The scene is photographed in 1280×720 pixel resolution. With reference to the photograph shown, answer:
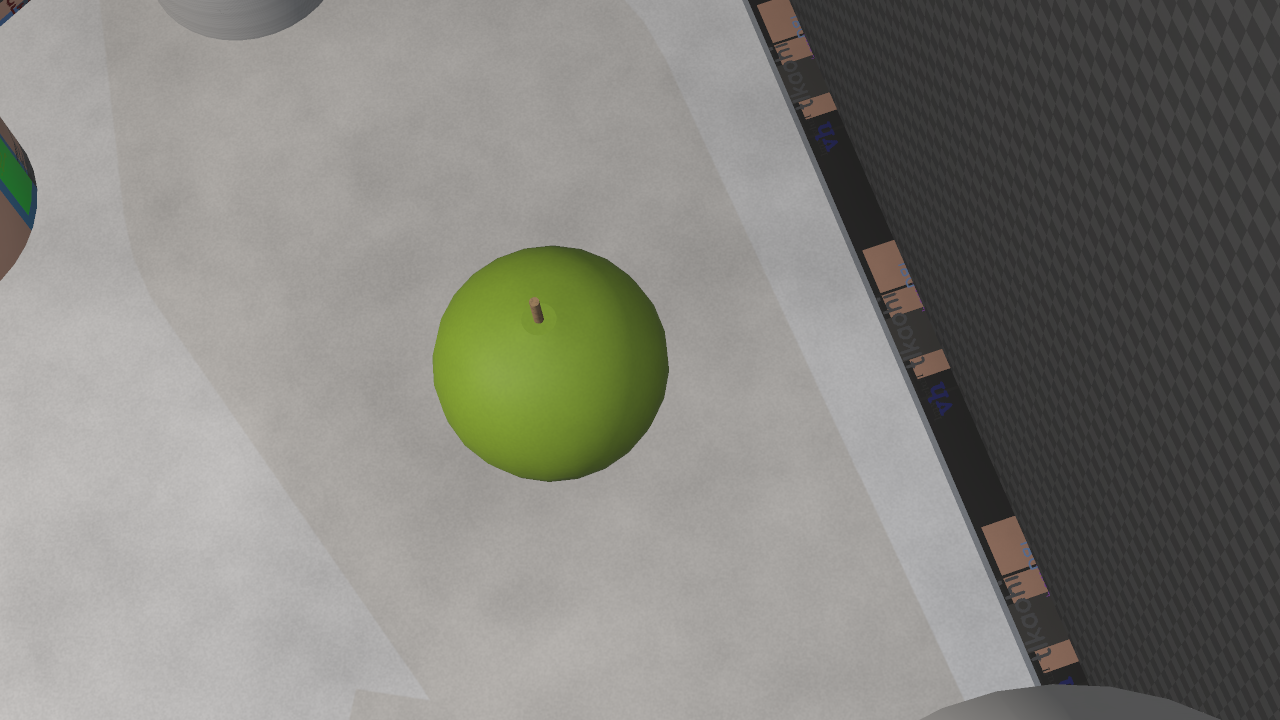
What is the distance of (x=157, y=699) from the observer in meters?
0.515

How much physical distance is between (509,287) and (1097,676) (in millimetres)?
830

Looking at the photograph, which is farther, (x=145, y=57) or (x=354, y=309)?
(x=145, y=57)

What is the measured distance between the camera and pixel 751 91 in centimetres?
57.4

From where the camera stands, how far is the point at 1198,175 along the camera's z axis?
2.613 feet

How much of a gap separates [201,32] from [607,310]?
17.9cm

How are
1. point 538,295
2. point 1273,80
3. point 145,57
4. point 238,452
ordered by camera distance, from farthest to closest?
point 1273,80 > point 145,57 > point 238,452 > point 538,295

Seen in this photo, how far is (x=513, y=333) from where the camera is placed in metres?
0.488

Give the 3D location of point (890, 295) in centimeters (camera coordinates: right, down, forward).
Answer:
(17.3, -4.4, 137.5)

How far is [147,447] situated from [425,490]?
3.08 inches

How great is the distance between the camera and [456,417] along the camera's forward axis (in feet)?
1.642

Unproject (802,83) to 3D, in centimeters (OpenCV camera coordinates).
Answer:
(11.8, -20.0, 144.5)

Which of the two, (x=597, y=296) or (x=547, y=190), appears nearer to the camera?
(x=597, y=296)

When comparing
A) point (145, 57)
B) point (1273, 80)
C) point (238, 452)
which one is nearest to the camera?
point (238, 452)

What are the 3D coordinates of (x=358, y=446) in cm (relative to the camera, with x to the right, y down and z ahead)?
(-7.6, 2.3, 53.9)

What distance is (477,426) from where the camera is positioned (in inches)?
19.51

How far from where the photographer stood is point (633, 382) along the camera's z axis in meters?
0.494

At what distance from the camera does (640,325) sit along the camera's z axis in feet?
1.632

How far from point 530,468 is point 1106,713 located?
0.262 m

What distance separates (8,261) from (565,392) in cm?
17.8

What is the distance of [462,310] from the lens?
0.498 meters
